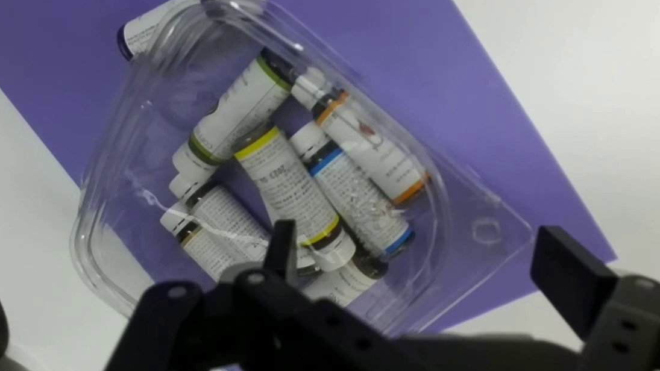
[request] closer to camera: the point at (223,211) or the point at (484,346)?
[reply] point at (484,346)
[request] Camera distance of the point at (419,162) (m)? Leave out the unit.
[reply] 0.21
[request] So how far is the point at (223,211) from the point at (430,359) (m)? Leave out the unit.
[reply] 0.18
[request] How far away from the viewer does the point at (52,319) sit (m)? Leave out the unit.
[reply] 0.37
